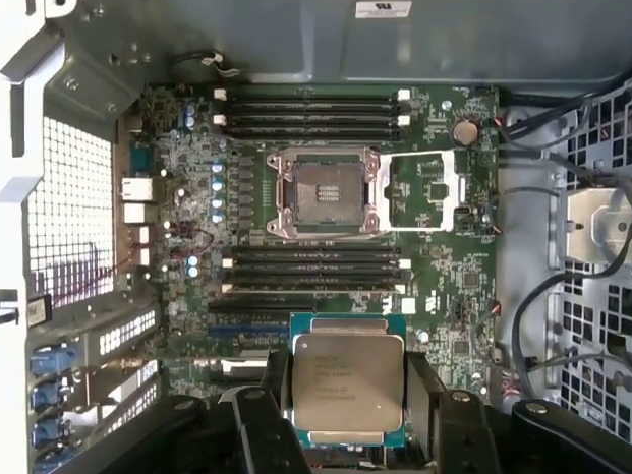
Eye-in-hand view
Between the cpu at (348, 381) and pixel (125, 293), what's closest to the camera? the cpu at (348, 381)
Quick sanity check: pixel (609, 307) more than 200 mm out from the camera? yes
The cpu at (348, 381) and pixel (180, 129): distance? 264 mm
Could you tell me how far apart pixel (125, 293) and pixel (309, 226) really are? 153 mm
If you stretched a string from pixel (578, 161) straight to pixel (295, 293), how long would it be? 258 mm
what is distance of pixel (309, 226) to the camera 337 mm
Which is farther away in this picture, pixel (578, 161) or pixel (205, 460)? pixel (578, 161)
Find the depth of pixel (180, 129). 335 mm
